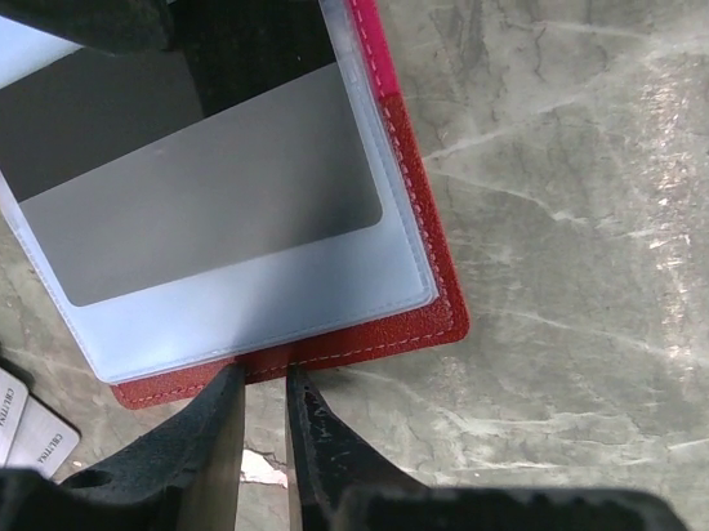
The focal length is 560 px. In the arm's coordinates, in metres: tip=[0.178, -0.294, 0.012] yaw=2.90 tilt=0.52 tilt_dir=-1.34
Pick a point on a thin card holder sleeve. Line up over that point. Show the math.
Thin card holder sleeve: at (432, 325)
Going straight down, the gripper lands at: (265, 377)
Error right in the picture ≈ 0.041 m
Error up in the picture ≈ 0.021 m
Picture right, in the arm's axes = (cos(yaw), sin(yaw)) = (cos(2.90), sin(2.90)) = (-0.971, 0.239)
Picture up, in the arm's axes = (-sin(yaw), cos(yaw)) = (-0.239, -0.971)
Move = error right × picture right + error up × picture up = 0.041 × (-0.971, 0.239) + 0.021 × (-0.239, -0.971) = (-0.045, -0.011) m
Goal = tip + move = (0.178, -0.294) + (-0.045, -0.011) = (0.133, -0.305) m
Length of the move = √((-0.045)² + (-0.011)²) = 0.046 m
Already lined up (within 0.02 m)? 0.046 ≥ 0.02, so no
